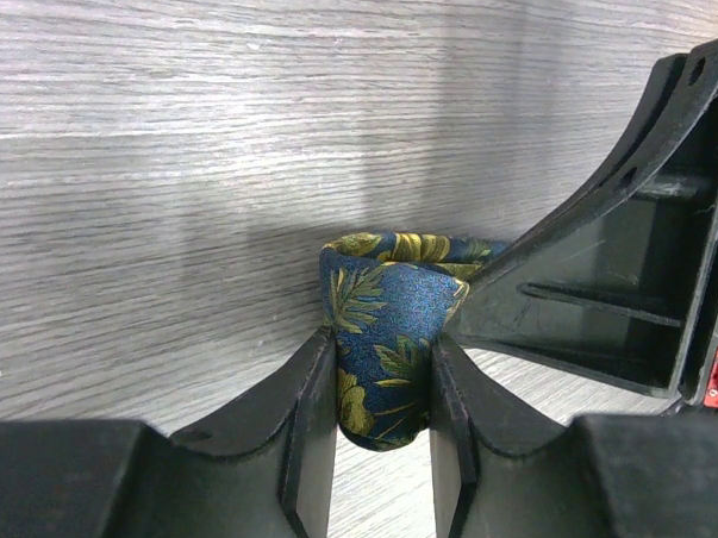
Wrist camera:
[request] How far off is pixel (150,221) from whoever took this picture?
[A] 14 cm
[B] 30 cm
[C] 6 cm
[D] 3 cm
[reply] A
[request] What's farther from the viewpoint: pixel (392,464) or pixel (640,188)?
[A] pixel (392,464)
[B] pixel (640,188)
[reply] A
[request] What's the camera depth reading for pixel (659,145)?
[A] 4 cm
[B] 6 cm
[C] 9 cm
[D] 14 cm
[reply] D
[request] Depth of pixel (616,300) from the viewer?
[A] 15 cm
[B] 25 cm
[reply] A
